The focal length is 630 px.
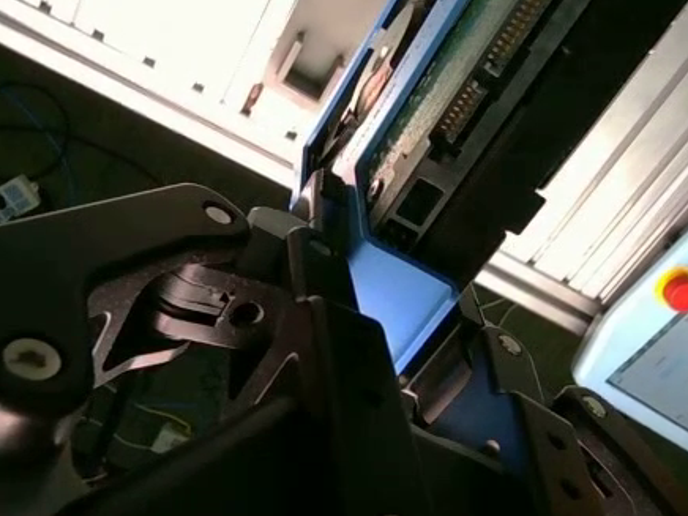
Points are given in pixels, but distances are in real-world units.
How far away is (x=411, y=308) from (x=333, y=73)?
0.362 metres

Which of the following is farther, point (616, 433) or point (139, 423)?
point (139, 423)

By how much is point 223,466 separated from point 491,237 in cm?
8.1

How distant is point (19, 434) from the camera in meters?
0.064

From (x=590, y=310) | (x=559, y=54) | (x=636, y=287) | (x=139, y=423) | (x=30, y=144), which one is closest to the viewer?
(x=559, y=54)

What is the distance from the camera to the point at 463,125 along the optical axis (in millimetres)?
127

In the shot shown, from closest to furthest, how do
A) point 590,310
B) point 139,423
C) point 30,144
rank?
point 590,310 < point 30,144 < point 139,423

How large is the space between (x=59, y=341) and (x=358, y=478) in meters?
0.039

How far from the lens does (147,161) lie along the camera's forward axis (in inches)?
53.68

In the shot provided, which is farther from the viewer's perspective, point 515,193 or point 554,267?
point 554,267

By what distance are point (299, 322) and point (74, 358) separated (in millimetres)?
36

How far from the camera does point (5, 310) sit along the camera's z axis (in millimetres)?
71

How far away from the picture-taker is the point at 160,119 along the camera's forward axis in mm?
486

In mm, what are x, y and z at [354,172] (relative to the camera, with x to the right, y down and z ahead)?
(3, -22, 162)

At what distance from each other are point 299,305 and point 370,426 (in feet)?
0.089

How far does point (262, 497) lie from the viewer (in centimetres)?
7.0

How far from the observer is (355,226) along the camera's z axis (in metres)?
0.137

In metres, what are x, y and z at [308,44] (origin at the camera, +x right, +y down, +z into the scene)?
(-0.026, -0.154, 0.459)

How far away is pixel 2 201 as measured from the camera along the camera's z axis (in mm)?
1374

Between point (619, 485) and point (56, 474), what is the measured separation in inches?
3.70

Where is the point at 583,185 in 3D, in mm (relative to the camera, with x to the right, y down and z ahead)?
(200, -60, 530)

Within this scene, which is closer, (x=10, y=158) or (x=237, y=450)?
(x=237, y=450)

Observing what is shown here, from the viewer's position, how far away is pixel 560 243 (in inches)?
21.81
